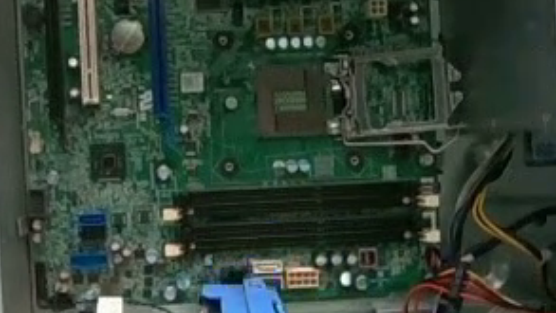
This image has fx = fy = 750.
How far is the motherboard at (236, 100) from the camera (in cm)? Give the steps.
True span ≈ 24.5 cm
Edge pixels: (27, 104), (450, 97)
Span in pixels = √((450 - 27)² + (104 - 97)²) = 423 px
Distance = focal length × true span / span in pixels = 750 × 24.5 / 423 = 43.4 cm
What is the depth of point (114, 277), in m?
0.447
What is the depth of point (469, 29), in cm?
40.6
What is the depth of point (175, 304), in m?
0.449
